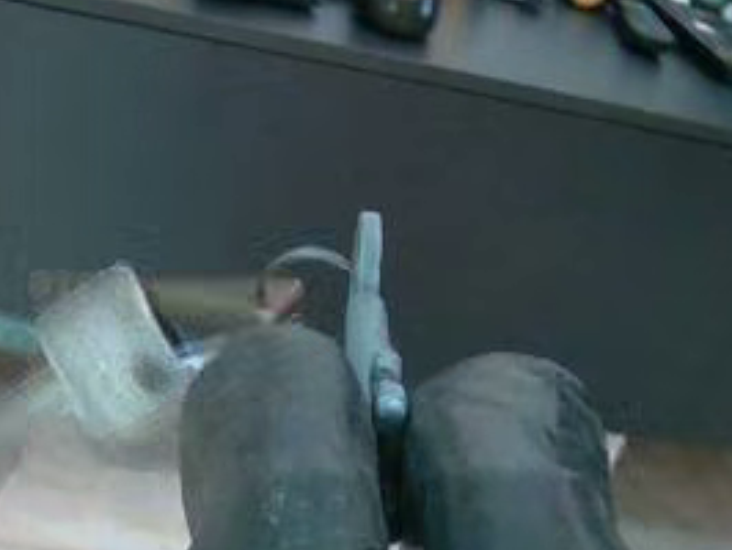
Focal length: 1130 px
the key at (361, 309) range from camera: 12.5 centimeters.
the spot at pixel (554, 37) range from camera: 105.2 centimeters.
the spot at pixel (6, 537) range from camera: 108.6 centimeters.
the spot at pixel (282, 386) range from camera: 8.7 centimeters.
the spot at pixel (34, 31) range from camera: 84.5 centimeters.
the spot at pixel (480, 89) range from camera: 91.8 centimeters.
